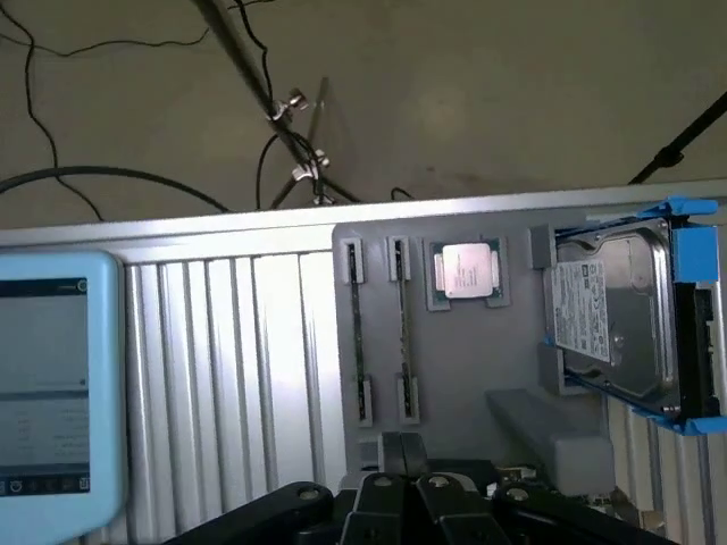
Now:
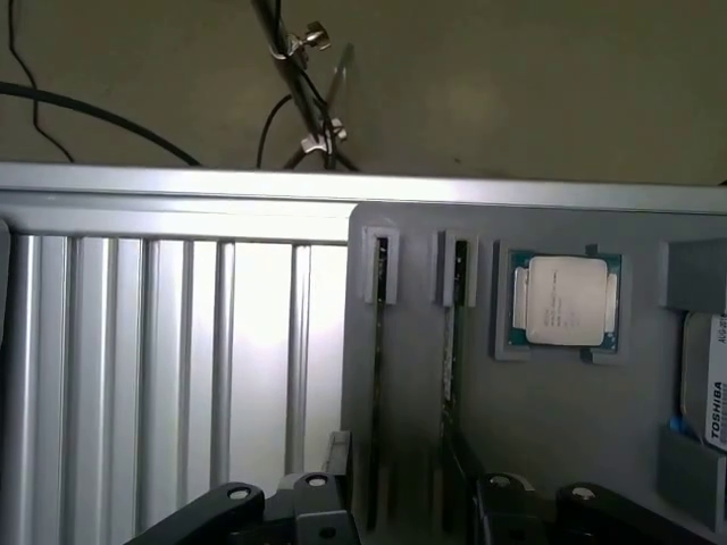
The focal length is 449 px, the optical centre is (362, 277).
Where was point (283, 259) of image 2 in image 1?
[292, 264]
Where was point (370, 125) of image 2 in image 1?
[351, 147]
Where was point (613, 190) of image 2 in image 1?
[493, 199]
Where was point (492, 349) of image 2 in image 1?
[426, 304]
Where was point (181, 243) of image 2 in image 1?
[227, 261]
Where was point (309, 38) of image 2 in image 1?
[292, 101]
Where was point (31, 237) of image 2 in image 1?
[133, 268]
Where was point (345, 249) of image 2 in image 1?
[331, 253]
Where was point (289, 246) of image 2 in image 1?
[295, 256]
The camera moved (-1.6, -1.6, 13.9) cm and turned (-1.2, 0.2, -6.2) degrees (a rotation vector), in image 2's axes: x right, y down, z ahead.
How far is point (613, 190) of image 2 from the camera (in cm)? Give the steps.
Match in image 1: (493, 199)
Lens distortion: small
Corrected for the turn = (493, 199) rotated by (1.2, -0.2, 6.2) degrees = (500, 204)
Shift in x = 500 − 613 = -113 px
Pixels from centre = 500 − 362 = 138 px
Depth = (focal length × move right − pixels from centre × move ahead) ÷ shift = (449 × (-1.6) − 138 × 13.9) ÷ (-113) = (-718.4 − 1918.2) ÷ (-113) = -2636.6 ÷ (-113) = 23.3 cm
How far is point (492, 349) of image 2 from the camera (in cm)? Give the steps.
Match in image 1: (426, 304)
Lens distortion: small
Corrected for the turn = (426, 304) rotated by (1.2, -0.2, 6.2) degrees = (422, 301)
Shift in x = 422 − 492 = -70 px
Pixels from centre = 422 − 362 = 60 px
Depth = (focal length × move right − pixels from centre × move ahead) ÷ shift = (449 × (-1.6) − 60 × 13.9) ÷ (-70) = (-718.4 − 834) ÷ (-70) = -1552.4 ÷ (-70) = 22.2 cm
